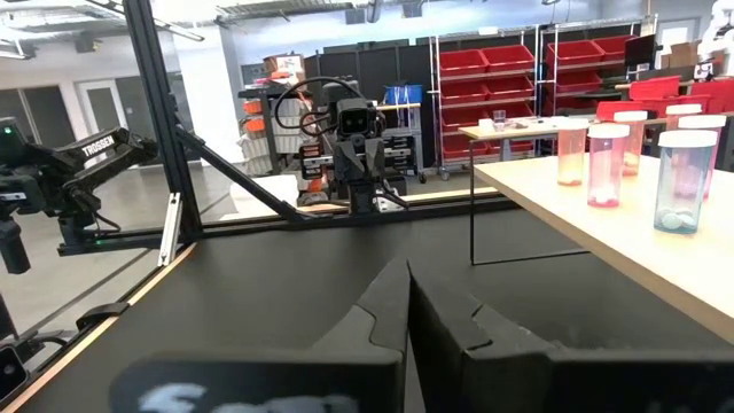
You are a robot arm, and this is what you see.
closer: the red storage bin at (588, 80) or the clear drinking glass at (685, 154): The clear drinking glass
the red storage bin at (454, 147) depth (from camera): 4618 mm
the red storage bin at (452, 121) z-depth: 4561 mm
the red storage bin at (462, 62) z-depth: 4419 mm
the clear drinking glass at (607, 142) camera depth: 277 mm
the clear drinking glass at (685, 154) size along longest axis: 64 mm
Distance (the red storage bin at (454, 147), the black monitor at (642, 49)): 2239 mm
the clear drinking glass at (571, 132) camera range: 344 mm
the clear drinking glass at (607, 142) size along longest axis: 64 mm
